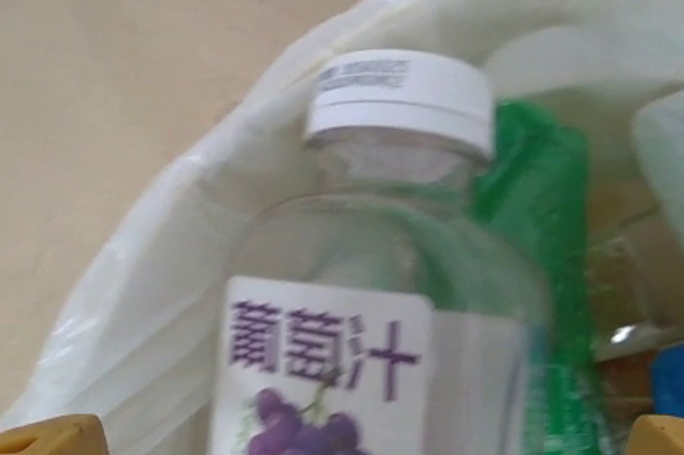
Query: Where should a robot be, right or left of the liner, to push it away from the side edge of the picture it's nearest?
a) left b) right
Result: a
Query: Select true or false: in the wrist camera view, the gripper is to the left of the liner.
a) true b) false
Result: b
